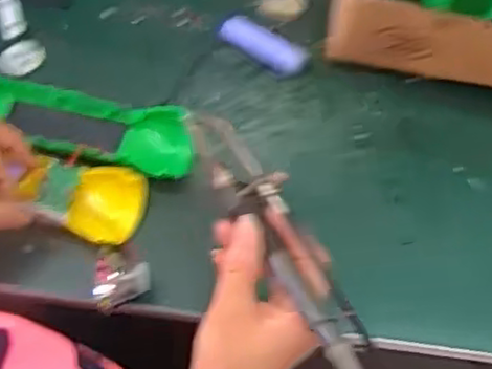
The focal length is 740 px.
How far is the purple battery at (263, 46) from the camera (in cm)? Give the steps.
Endpoints: (221, 23), (304, 68)
Physical span ≈ 7.3 cm
Span in the image = √((304 − 221)² + (68 − 23)²) = 94 px
Depth = focal length × physical span ÷ span in the image = 740 × 7.3 ÷ 94 = 57.5 cm
